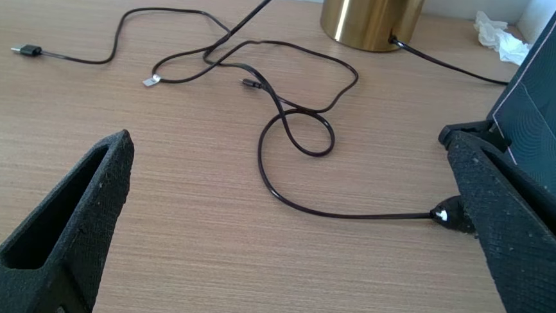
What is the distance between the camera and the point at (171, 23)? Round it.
Looks like 50 centimeters.
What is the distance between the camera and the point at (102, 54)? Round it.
Looks like 44 centimeters.
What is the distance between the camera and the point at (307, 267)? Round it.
Looks like 30 centimeters.
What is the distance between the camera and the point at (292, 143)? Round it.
Looks like 39 centimeters.
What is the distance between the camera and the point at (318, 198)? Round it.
Looks like 35 centimeters.
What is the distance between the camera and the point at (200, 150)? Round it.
Looks like 37 centimeters.
